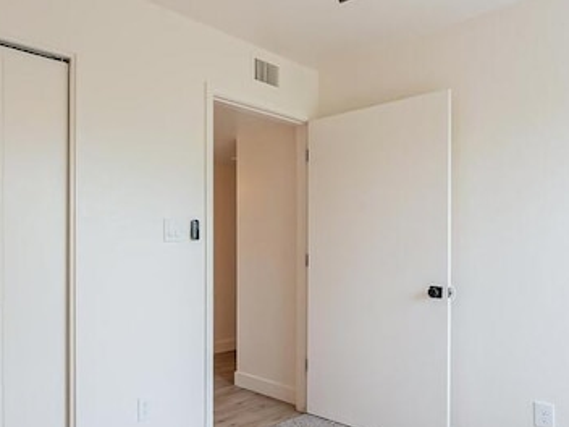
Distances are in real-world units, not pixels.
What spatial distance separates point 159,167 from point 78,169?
1.54 feet

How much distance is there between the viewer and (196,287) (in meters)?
2.67

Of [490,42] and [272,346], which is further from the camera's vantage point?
[272,346]

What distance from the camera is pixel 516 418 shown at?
272 cm

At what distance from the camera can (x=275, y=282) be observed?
381cm

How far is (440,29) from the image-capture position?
10.0 ft

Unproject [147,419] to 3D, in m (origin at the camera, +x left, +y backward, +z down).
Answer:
(0.72, -2.39, 1.08)

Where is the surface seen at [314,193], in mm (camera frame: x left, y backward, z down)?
(-184, -3402, -137)

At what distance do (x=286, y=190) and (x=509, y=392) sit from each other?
1907 millimetres

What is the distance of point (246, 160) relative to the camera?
4.02 meters

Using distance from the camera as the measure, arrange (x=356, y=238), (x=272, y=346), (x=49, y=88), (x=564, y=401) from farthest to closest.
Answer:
(x=272, y=346) → (x=356, y=238) → (x=564, y=401) → (x=49, y=88)

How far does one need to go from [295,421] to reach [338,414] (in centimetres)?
29

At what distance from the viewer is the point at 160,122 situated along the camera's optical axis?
249 centimetres

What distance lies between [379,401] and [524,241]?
1.25 metres

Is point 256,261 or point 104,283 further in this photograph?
point 256,261

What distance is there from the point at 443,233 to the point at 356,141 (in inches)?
31.3

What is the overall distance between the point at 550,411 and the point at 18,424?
2576 mm

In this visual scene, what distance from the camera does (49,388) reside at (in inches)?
79.4

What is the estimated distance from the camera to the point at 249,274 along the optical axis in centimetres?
399

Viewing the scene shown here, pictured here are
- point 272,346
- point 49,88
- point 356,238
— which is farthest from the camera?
point 272,346

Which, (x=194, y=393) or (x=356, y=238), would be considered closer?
(x=194, y=393)

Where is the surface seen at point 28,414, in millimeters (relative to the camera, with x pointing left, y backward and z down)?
(1139, -1938, 899)

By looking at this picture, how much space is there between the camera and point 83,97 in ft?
7.08
